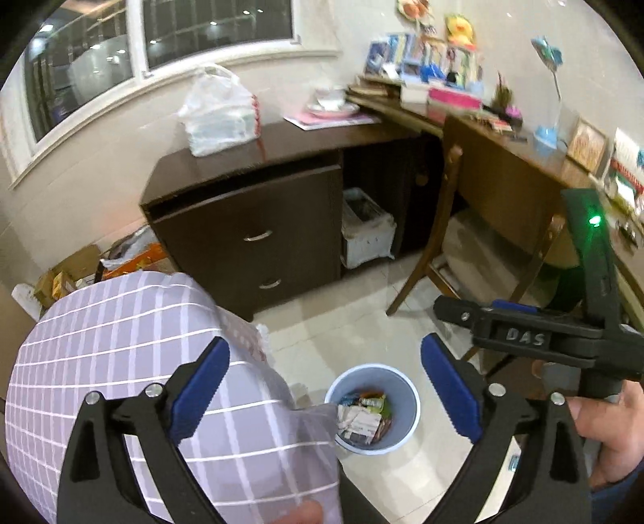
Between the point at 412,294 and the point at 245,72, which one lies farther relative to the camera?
the point at 412,294

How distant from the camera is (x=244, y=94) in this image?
589 millimetres

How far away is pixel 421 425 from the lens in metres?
0.688

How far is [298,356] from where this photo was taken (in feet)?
2.921

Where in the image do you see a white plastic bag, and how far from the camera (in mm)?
(221, 113), 588 mm

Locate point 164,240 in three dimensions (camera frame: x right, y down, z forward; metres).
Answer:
(-0.442, -0.080, 0.580)

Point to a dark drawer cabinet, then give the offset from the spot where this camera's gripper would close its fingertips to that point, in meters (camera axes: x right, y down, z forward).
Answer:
[257,225], offset (-0.191, -0.162, 0.564)

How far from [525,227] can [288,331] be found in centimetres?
86.7

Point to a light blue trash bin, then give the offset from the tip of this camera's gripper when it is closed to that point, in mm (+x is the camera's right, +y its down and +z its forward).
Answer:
(407, 396), offset (223, 306, 443)

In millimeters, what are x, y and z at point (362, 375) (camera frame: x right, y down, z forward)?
(106, 289, 629)

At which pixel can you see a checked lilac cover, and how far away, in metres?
(120,355), 0.176 metres

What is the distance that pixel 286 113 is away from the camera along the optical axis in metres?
0.868

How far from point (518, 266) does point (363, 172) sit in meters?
0.793

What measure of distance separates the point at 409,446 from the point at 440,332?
0.478 metres

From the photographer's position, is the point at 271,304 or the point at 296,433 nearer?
the point at 296,433

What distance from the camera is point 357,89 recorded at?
764mm

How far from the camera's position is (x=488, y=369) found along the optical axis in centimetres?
78.7

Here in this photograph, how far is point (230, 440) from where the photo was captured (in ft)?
0.458

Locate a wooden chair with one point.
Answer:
(455, 225)

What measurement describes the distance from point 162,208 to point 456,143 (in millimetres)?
735

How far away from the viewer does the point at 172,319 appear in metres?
0.208
